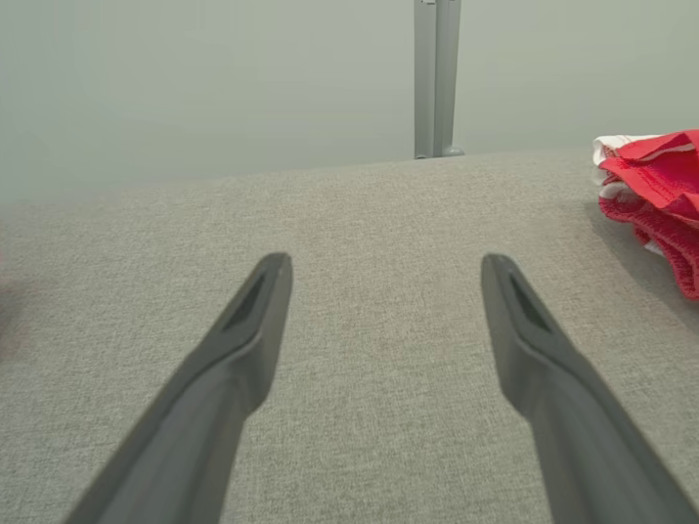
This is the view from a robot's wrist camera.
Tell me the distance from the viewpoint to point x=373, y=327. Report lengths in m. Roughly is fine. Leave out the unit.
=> 0.26
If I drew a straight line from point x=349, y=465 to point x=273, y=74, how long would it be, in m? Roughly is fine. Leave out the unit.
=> 0.61
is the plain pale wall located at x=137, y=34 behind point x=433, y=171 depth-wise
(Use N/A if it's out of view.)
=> yes
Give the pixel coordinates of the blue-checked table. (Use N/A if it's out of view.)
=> N/A
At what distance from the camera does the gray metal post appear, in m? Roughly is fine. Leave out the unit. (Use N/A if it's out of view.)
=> 0.67
